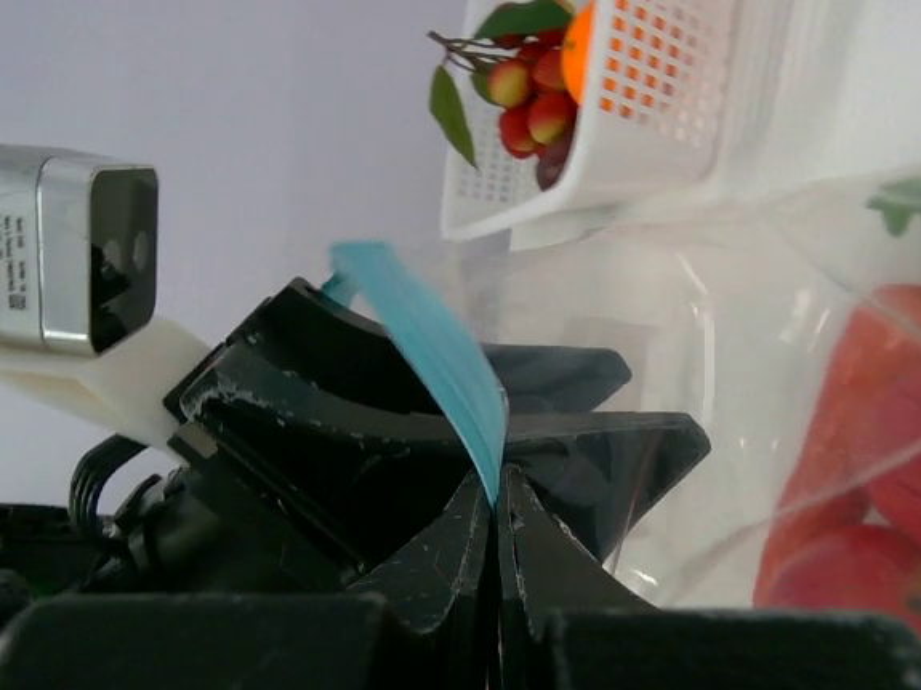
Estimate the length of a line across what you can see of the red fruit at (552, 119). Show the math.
Physical span ≈ 3.9 cm
Edge pixels: (552, 92), (552, 143)
Apparent span = 143 - 92 = 51 px
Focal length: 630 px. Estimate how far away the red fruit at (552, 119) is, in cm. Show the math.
Distance = focal length * physical span / apparent span = 630 * 3.9 / 51 = 48.2 cm
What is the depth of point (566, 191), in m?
0.336
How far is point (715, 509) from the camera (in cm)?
29.7
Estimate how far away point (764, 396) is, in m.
0.308
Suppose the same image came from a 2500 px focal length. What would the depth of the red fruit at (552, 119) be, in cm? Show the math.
Distance = focal length * physical span / apparent span = 2500 * 3.9 / 51 = 191.2 cm
